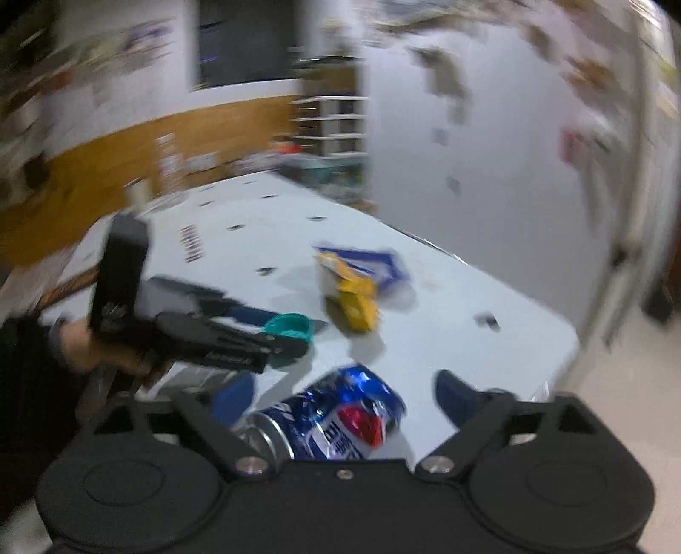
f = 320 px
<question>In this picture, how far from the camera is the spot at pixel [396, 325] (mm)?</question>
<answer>That's 337 mm.</answer>
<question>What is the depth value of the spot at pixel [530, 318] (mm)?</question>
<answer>Maybe 329 mm.</answer>
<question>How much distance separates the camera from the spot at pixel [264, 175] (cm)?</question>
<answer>Roughly 107.2 cm from the viewpoint.</answer>
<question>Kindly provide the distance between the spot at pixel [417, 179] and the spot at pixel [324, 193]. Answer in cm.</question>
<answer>That's roughly 43.8 cm.</answer>
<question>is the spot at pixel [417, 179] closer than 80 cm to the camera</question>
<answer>no</answer>
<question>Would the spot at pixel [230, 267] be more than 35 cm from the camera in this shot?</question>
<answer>yes</answer>
